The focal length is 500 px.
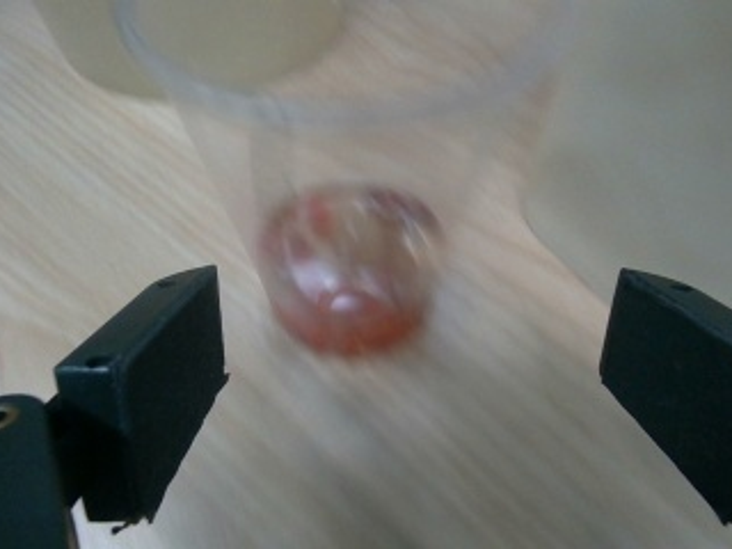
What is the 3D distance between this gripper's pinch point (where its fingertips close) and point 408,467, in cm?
4.4

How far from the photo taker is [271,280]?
0.158 metres

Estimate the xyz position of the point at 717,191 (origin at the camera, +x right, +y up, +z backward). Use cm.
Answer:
(7.7, 1.8, -10.8)

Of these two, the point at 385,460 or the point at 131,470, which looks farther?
the point at 385,460

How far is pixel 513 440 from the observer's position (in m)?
0.132

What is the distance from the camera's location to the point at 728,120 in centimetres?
9.8

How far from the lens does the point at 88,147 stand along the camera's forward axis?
0.625ft

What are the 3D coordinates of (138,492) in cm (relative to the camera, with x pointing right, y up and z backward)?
(-3.2, -3.0, -6.8)

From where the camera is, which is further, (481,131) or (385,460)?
(481,131)

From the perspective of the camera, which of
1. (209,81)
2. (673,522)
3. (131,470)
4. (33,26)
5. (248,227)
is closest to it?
(131,470)

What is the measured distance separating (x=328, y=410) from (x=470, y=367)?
4.2 centimetres

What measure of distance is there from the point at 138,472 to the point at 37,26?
25.7cm

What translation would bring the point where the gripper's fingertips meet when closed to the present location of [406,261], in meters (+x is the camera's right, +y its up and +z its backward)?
(0.004, 0.012, -0.040)

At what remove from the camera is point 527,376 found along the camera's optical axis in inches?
5.60

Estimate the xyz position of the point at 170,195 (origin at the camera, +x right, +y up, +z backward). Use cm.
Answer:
(-7.0, 2.8, -17.8)

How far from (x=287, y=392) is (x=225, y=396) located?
17 millimetres

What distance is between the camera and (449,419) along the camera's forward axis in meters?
0.135

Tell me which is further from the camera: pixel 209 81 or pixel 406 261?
pixel 209 81

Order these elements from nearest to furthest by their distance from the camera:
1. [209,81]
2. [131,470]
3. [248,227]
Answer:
[131,470] → [248,227] → [209,81]

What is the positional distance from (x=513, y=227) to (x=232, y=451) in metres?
0.115

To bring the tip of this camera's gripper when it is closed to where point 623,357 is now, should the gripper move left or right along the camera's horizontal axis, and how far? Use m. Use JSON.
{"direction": "right", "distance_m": 0.040}

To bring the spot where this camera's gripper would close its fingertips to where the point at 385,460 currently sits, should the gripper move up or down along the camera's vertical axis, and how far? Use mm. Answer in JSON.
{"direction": "down", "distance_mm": 40}

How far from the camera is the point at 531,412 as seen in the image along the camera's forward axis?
137 millimetres

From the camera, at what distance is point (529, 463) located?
0.129 meters

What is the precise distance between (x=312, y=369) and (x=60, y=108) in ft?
0.521

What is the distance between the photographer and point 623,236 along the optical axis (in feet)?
0.448
